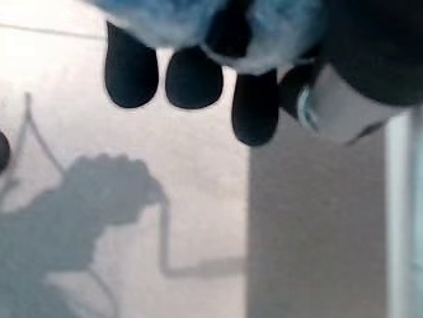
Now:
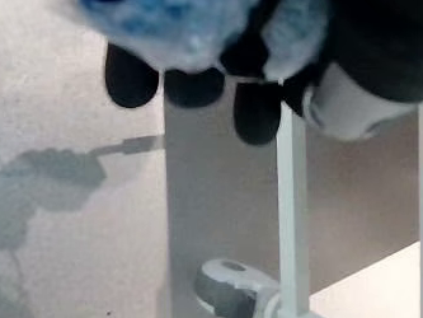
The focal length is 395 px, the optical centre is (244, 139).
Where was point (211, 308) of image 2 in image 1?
out of view
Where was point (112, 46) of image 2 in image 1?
on the gripper
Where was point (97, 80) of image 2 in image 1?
[181, 198]
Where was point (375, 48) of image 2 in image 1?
on the gripper
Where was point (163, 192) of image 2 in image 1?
out of view
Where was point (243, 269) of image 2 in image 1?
out of view
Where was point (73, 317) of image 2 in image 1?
out of view
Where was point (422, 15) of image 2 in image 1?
on the gripper
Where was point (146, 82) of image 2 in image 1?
on the gripper
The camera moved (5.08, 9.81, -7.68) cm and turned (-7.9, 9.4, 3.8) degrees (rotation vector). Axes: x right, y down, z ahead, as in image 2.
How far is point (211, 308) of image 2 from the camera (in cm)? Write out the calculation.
Same point in image 1: out of view, so can't triangulate
Depth ≈ 60.3 cm
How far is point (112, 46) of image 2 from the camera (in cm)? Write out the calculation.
Same point in image 1: it moves with the camera, so can't triangulate
Depth ≈ 12.4 cm
